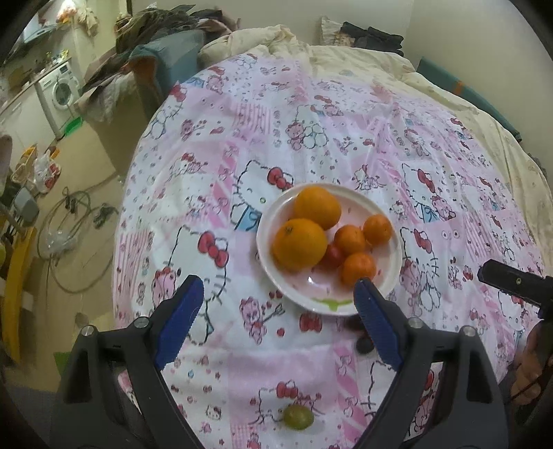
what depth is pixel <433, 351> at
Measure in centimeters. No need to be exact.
Estimated at 5 centimeters.
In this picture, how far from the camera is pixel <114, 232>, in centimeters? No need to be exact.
77 centimeters, roughly.
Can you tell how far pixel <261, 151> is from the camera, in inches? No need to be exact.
Around 14 inches.
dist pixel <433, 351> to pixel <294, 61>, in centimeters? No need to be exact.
It comes to 76 centimeters.
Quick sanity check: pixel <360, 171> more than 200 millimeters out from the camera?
Yes
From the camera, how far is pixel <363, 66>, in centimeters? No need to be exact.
I'd estimate 87 centimeters.
